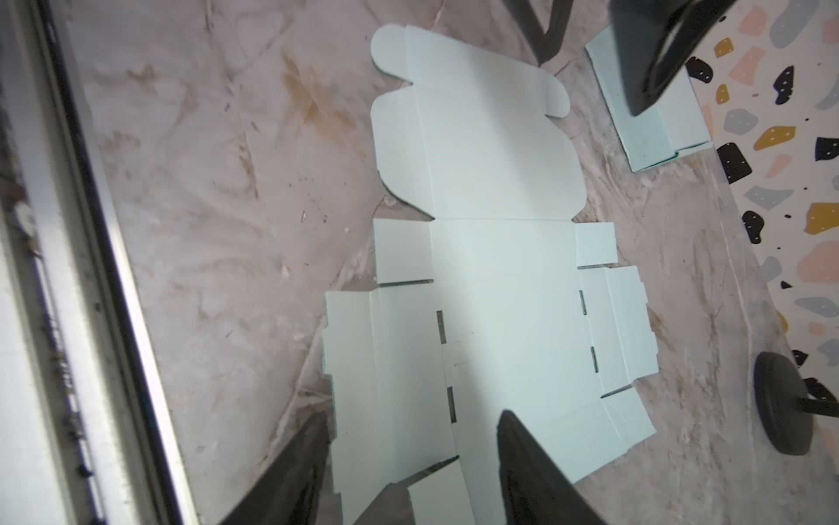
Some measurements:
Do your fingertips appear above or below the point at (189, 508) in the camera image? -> Above.
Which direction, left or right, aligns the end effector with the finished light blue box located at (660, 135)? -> right
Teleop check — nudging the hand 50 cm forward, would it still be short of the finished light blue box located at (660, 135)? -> No.
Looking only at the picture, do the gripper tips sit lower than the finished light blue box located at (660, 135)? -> Yes.
